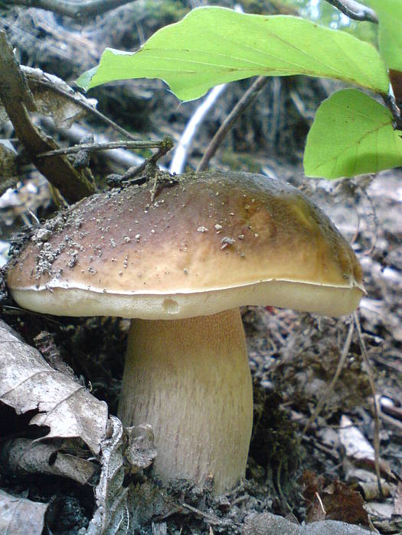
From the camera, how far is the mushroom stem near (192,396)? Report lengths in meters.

0.220 m.

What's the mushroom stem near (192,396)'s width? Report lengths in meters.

0.049 m.

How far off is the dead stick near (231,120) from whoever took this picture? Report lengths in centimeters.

29.5 cm.

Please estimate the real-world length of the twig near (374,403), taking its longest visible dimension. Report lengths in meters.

0.084 m.

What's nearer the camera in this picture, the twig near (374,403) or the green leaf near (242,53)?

The green leaf.

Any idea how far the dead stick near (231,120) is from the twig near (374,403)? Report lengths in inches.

5.8 in.

